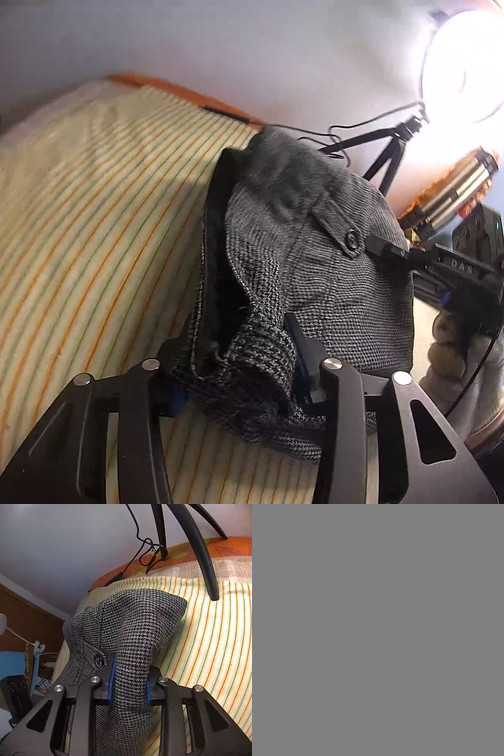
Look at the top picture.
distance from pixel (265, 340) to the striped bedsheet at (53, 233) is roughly 14 cm
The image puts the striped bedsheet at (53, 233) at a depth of 11 cm.
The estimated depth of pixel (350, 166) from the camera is 45 cm.
